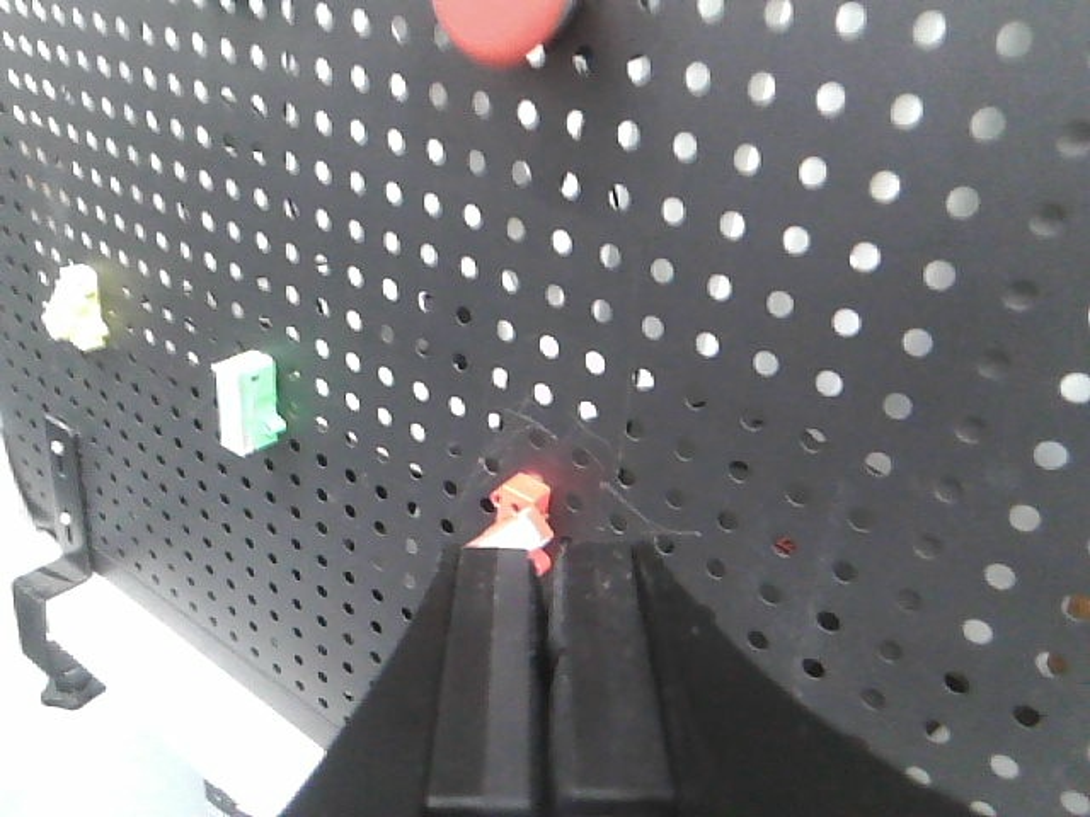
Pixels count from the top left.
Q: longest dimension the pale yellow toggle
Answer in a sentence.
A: My estimate is 0.037 metres.
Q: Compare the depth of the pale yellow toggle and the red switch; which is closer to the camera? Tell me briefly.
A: The red switch, by the look of it.
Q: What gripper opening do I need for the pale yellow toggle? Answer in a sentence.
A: It's about 0.027 metres across.
